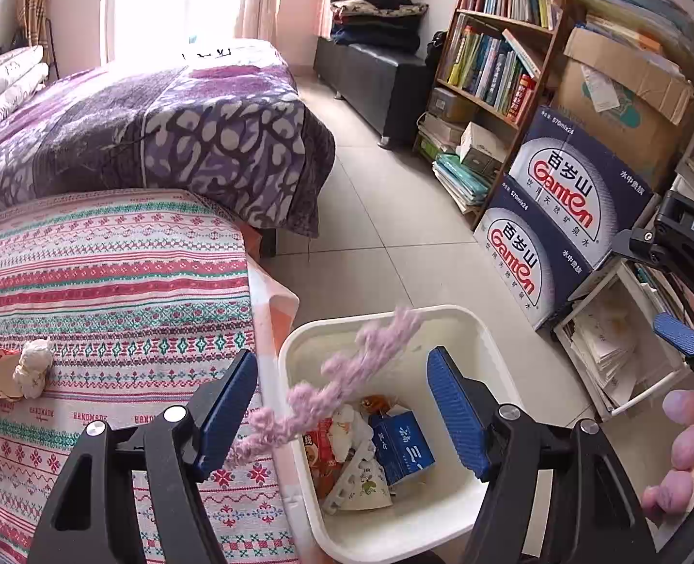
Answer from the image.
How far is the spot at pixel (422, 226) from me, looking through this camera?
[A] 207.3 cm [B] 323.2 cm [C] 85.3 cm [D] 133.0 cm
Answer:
C
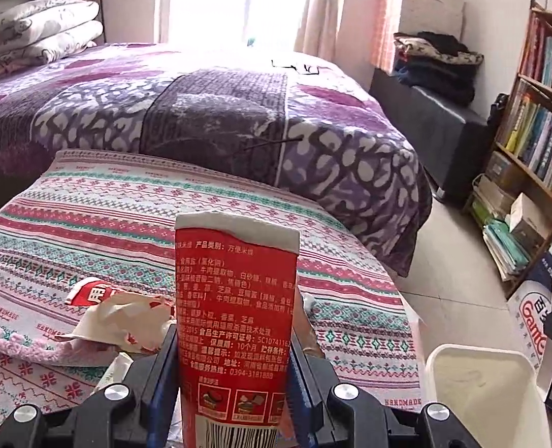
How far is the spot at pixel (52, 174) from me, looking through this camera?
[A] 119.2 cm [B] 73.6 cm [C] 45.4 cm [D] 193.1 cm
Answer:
C
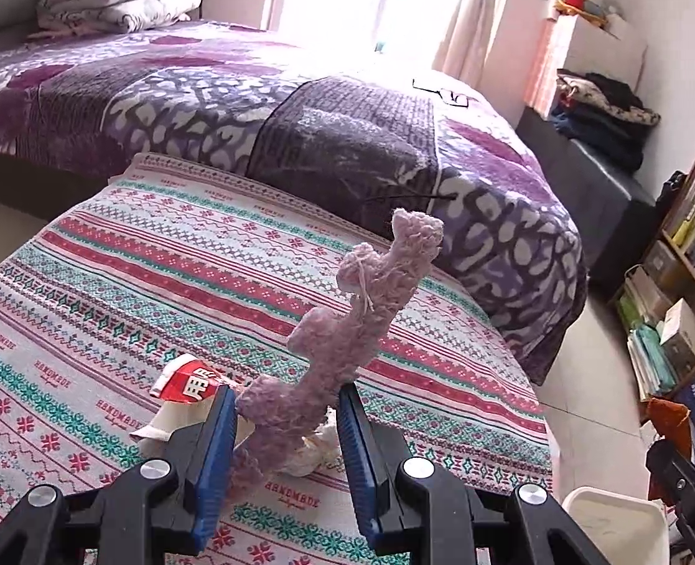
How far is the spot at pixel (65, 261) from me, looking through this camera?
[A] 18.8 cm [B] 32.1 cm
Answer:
B
